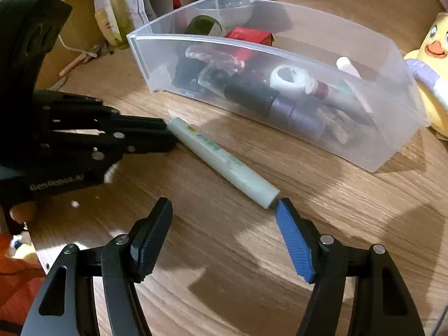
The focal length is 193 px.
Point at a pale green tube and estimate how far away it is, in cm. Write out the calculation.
Location: (223, 159)
Edge pixels: (214, 170), (228, 152)
Span in pixels = sqrt((228 - 214)**2 + (170 - 152)**2) = 23 px
Physical span ~ 1.6 cm
Depth = focal length * physical span / span in pixels = 193 * 1.6 / 23 = 13.4 cm
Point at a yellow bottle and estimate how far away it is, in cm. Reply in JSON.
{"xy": [114, 5], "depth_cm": 23.7}
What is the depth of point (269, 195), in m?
0.115
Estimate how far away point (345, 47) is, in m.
0.179
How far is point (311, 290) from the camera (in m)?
0.090
